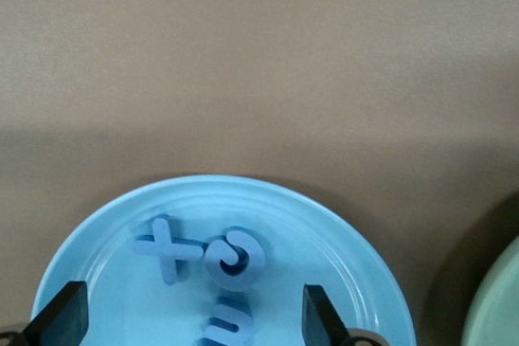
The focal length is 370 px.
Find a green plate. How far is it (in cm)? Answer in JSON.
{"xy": [491, 338], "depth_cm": 18.4}
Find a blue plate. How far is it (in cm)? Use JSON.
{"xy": [147, 322], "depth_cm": 20.8}
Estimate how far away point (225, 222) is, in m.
0.194
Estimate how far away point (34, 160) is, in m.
0.205
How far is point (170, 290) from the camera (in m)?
0.204
